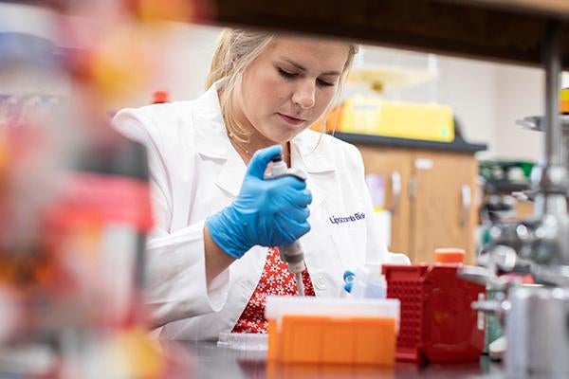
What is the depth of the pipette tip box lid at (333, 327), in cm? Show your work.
Edge pixels: (267, 329), (398, 332)
True size ~ 12.0 cm
Size in pixels = sqrt((398 - 267)**2 + (332 - 329)**2) = 131 px
Focal length ~ 1410 px
Depth = focal length * true size / size in pixels = 1410 * 12.0 / 131 = 129.2 cm
